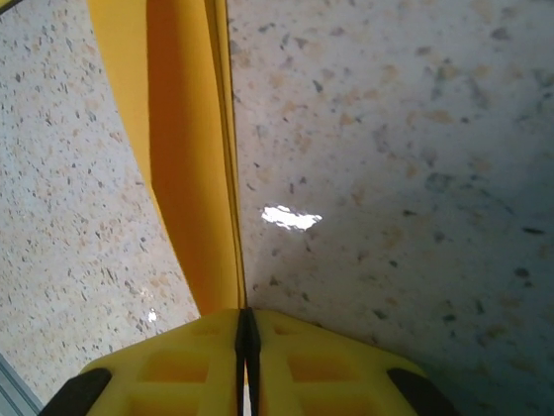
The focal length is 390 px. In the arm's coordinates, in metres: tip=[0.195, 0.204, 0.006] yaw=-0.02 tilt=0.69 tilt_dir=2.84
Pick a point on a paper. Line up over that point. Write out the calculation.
Paper: pixel (183, 131)
Spot straight below the gripper: (252, 324)
Offset right in the picture ~ -0.017 m
Offset up in the picture ~ 0.047 m
Picture right, in the arm's axes = (cos(yaw), sin(yaw)) = (cos(-0.02), sin(-0.02)) = (1.000, -0.020)
Picture up, in the arm's axes = (-sin(yaw), cos(yaw)) = (0.020, 1.000)
Move = offset right * picture right + offset up * picture up = -0.017 * (1.000, -0.020) + 0.047 * (0.020, 1.000) = (-0.016, 0.047) m
New position = tip + move = (0.195, 0.204) + (-0.016, 0.047) = (0.179, 0.251) m
Distance to move = sqrt((-0.016)**2 + 0.047**2) = 0.050 m
Already lined up (within 0.02 m)? 0.050 >= 0.02, so no
